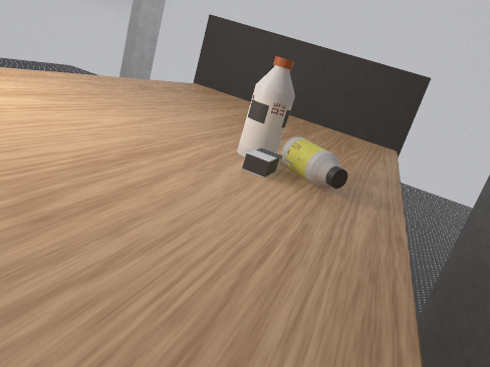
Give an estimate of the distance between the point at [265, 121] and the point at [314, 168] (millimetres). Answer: 112
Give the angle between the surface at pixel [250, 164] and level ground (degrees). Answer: 90
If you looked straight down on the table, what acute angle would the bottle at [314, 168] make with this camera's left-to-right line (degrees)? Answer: 61
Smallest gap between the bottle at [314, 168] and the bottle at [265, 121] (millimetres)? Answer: 12
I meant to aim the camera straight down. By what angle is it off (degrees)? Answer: 73
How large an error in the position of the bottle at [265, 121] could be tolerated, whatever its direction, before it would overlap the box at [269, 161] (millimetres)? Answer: 13
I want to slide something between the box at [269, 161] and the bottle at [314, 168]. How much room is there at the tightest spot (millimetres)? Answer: 16
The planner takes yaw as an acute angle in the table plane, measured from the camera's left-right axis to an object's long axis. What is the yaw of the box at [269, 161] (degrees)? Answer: 67
